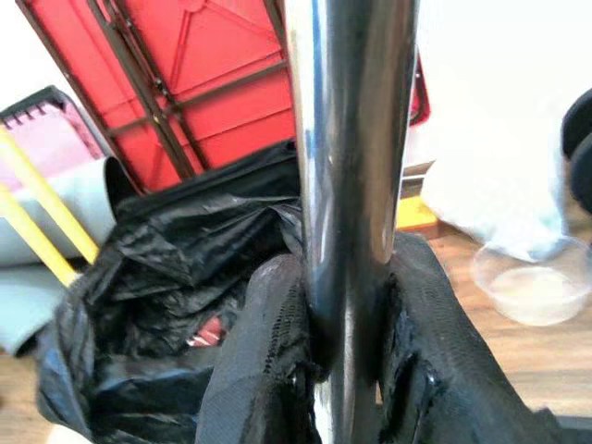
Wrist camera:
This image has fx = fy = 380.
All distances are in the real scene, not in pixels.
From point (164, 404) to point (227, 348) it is 49 cm.
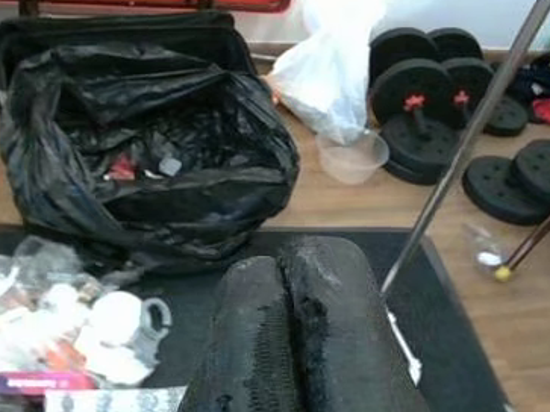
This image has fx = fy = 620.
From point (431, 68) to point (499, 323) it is 60 cm.
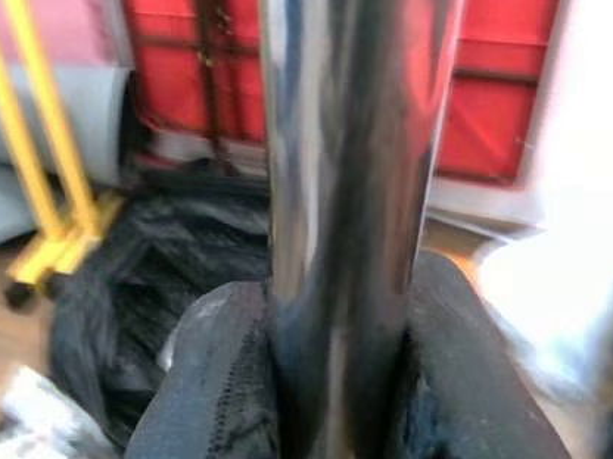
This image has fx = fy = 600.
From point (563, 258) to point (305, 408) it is 103 cm.
